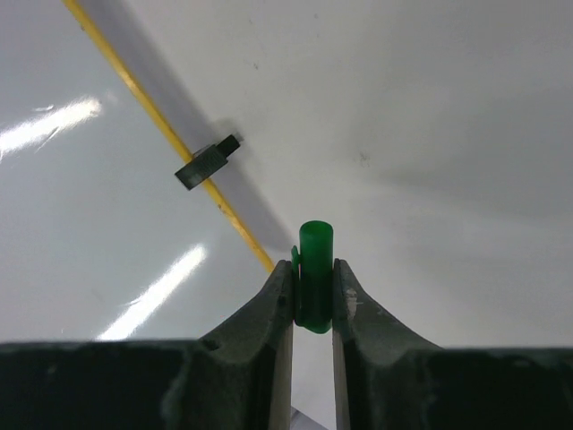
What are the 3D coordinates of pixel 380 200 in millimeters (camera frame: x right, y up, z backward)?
(46, 7, -185)

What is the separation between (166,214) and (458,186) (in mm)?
176

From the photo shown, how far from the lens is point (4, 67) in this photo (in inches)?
8.69

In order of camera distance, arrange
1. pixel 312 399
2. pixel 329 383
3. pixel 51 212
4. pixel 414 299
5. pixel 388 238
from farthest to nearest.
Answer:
pixel 312 399 → pixel 329 383 → pixel 51 212 → pixel 414 299 → pixel 388 238

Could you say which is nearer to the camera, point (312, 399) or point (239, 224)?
point (239, 224)

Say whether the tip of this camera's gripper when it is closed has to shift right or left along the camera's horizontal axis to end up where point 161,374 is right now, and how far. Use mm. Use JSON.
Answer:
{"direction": "left", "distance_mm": 22}

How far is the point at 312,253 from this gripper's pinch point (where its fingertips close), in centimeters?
2.3

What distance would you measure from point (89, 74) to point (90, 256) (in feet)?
0.363

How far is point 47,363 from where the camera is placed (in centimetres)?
3.5

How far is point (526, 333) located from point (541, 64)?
12.9 centimetres

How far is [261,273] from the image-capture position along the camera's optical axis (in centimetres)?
26.5

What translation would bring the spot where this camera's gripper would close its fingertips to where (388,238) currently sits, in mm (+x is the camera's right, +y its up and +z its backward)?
(43, 7, -51)

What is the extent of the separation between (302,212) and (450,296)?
0.101 metres

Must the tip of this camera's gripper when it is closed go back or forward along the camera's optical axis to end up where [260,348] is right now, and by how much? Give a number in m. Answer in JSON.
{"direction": "back", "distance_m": 0.082}

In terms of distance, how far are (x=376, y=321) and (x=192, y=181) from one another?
0.168m

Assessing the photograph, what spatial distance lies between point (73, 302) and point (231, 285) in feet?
0.340

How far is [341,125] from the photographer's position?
17.0 centimetres

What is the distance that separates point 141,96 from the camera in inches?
8.90

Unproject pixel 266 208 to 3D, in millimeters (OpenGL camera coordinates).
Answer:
(-13, 5, -273)

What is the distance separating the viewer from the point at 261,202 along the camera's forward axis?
27.1cm

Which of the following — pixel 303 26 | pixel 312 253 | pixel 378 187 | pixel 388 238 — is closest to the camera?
pixel 312 253

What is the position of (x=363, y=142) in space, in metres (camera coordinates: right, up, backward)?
(0.034, 0.032, -0.168)

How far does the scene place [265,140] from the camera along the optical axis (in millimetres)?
221

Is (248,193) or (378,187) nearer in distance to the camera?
(378,187)

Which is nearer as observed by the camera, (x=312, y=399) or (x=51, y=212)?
(x=51, y=212)

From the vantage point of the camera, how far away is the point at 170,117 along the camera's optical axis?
25.4 cm

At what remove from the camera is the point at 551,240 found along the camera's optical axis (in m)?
0.133
